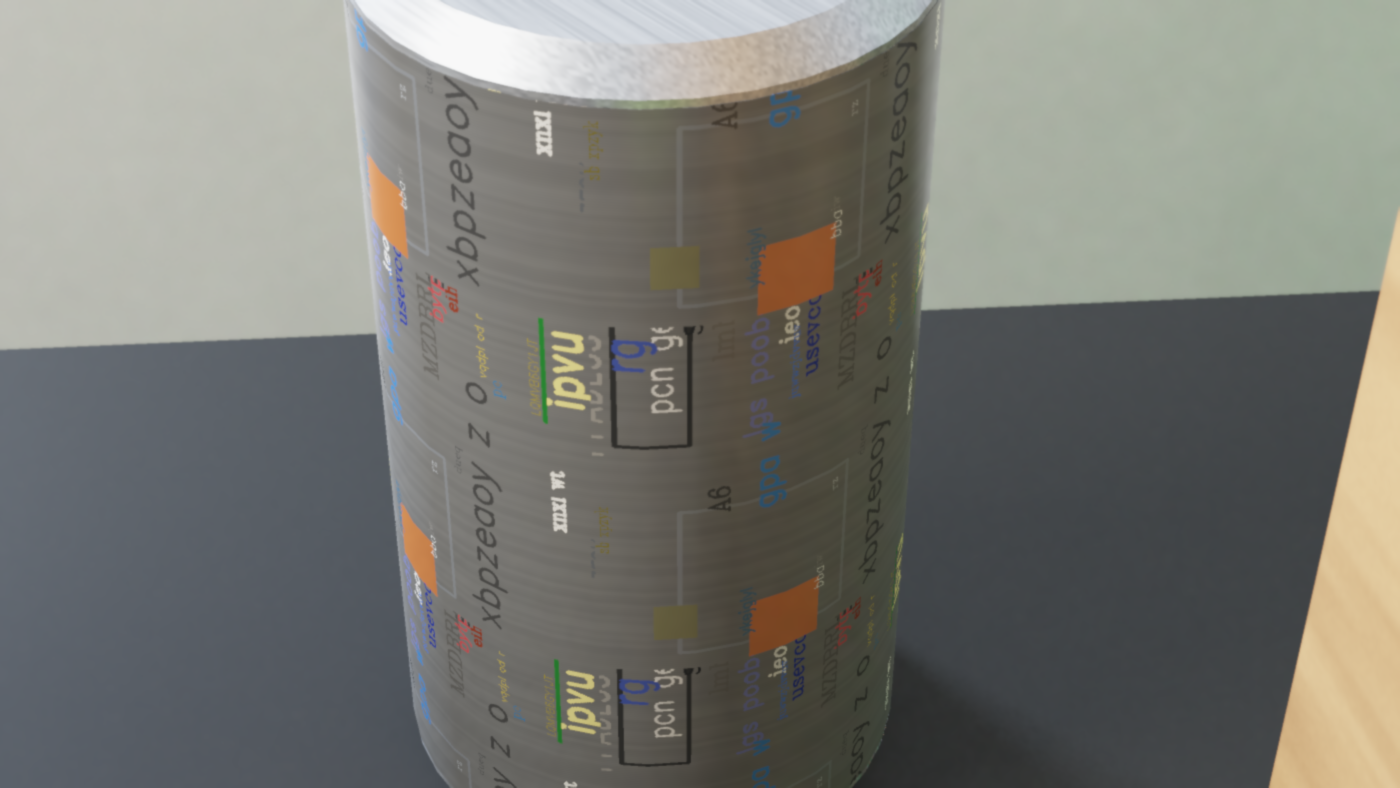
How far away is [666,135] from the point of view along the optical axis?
23.6 centimetres

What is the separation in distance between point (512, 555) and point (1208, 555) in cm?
12.8

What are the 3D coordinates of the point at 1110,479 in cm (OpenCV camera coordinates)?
(6.4, 1.3, 37.1)

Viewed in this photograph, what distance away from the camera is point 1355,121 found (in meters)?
0.662

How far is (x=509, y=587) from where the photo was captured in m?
0.279

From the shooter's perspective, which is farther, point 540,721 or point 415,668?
point 415,668

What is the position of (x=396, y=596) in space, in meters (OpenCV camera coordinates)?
(-0.045, 0.030, 0.349)

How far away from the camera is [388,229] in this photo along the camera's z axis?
26.2cm

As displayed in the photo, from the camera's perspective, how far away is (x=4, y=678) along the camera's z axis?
1.101 ft

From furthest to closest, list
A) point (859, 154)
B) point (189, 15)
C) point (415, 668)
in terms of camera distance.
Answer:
point (189, 15), point (415, 668), point (859, 154)

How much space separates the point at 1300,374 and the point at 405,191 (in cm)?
19.1

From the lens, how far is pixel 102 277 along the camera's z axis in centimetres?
66.2

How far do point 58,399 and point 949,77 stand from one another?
1.054ft

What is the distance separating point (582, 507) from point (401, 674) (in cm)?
8.0

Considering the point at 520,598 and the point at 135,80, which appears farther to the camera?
the point at 135,80

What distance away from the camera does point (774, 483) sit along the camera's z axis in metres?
0.269

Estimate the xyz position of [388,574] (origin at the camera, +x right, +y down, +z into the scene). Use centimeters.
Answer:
(-4.6, 2.7, 35.3)

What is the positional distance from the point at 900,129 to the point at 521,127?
42 millimetres

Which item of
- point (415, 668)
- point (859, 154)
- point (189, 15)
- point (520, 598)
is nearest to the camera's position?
point (859, 154)

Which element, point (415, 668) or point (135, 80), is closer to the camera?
point (415, 668)

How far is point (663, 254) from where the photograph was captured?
24.5 centimetres

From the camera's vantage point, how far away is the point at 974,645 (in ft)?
1.122

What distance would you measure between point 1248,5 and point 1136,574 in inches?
12.68
